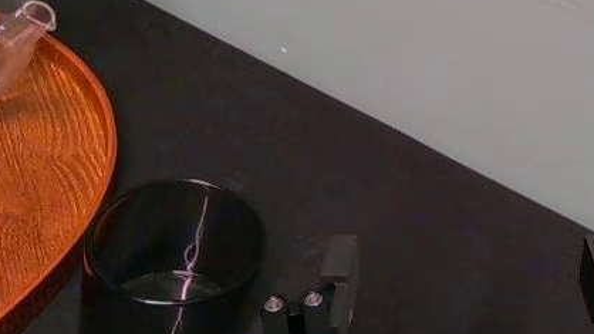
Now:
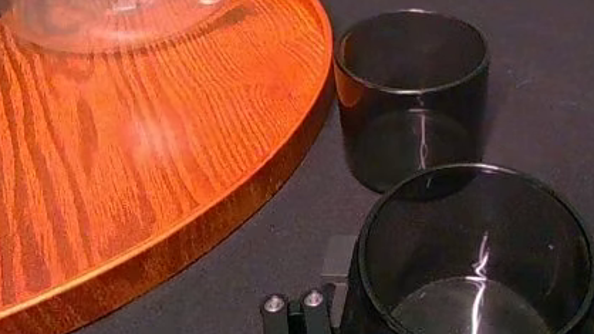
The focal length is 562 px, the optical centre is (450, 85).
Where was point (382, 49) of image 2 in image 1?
[157, 214]
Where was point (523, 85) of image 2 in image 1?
[310, 256]
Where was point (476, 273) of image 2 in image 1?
out of view
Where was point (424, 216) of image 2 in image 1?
out of view
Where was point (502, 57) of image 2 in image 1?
[298, 216]
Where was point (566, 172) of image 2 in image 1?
out of view
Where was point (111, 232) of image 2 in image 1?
out of view
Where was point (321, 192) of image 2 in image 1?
out of view
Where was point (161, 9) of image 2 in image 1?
out of view
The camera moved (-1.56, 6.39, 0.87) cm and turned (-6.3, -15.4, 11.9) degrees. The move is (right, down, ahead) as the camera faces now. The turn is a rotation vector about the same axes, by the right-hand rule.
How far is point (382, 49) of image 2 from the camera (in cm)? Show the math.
In image 1: (157, 214)
Lens distortion: small
Without the rotation = (157, 214) rotated by (6.3, 15.4, -11.9) degrees = (355, 179)
Parallax in y = 179 - 49 = 130 px
Pixels from centre = 179 - 85 = 94 px
Depth = (focal length · move down - pixels from centre · move ahead) / parallax = (562 · 6.39 - 94 · 0.87) / 130 = (3591.18 - 81.78) / 130 = 3509.4 / 130 = 27.0 cm
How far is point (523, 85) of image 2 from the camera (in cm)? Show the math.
In image 1: (310, 256)
Lens distortion: small
Without the rotation = (310, 256) rotated by (6.3, 15.4, -11.9) degrees = (495, 196)
Parallax in y = 196 - 85 = 111 px
Pixels from centre = 196 - 85 = 111 px
Depth = (focal length · move down - pixels from centre · move ahead) / parallax = (562 · 6.39 - 111 · 0.87) / 111 = (3591.18 - 96.57) / 111 = 3494.61 / 111 = 31.5 cm
